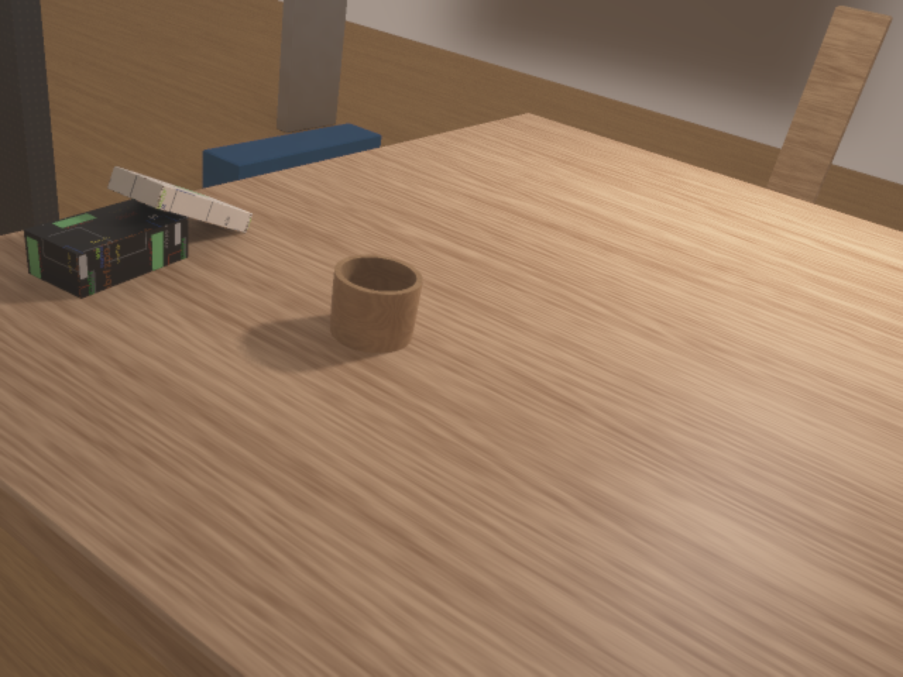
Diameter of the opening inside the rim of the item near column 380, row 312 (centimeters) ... 4.6
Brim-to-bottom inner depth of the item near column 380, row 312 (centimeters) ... 3.5
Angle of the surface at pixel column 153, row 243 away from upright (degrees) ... 0
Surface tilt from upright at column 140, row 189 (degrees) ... 26
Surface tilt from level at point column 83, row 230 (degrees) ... 0
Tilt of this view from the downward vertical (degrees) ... 61
